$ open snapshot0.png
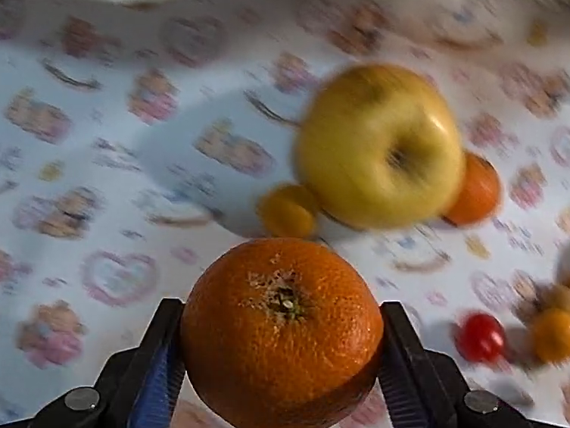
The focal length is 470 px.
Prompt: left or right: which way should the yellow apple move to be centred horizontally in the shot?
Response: Left.

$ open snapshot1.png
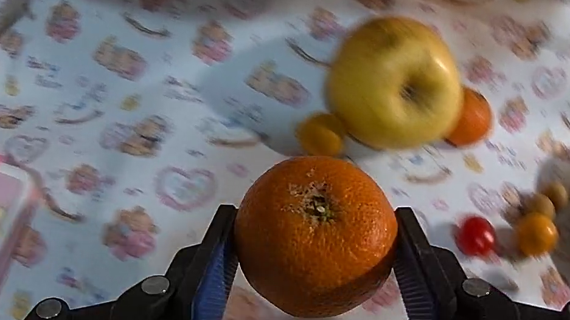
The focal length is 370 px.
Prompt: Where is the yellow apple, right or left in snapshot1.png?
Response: Right.

